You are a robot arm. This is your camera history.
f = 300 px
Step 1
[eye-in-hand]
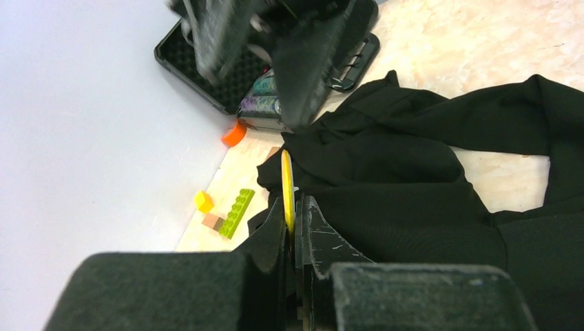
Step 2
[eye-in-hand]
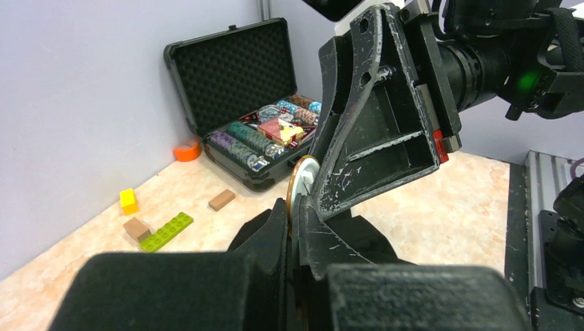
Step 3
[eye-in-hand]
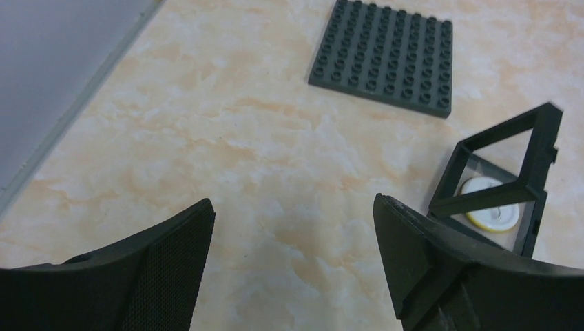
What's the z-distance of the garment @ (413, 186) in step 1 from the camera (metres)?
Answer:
Approximately 0.288 m.
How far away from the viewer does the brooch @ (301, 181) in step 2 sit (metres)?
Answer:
Approximately 0.146 m.
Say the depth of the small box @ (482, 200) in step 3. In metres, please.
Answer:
Approximately 0.170 m.
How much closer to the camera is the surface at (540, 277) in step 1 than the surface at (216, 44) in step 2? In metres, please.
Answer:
0.455 m.
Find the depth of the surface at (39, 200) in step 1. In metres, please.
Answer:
Approximately 0.486 m.
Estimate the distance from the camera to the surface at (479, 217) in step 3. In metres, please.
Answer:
Approximately 0.207 m.
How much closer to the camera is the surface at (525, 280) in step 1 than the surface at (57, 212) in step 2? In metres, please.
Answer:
0.312 m.
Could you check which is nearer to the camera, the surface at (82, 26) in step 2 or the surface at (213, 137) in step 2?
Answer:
The surface at (82, 26) in step 2.
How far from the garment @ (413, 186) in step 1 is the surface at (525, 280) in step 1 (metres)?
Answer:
Approximately 0.110 m.
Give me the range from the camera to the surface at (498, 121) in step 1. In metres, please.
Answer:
Approximately 0.312 m.
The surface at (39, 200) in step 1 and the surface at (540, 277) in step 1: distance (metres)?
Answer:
Approximately 0.664 m.
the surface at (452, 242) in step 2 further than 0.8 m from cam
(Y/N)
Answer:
N.
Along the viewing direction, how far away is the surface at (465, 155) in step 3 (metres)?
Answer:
Approximately 0.226 m.
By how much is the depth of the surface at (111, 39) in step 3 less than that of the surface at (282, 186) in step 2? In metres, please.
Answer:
0.316 m.
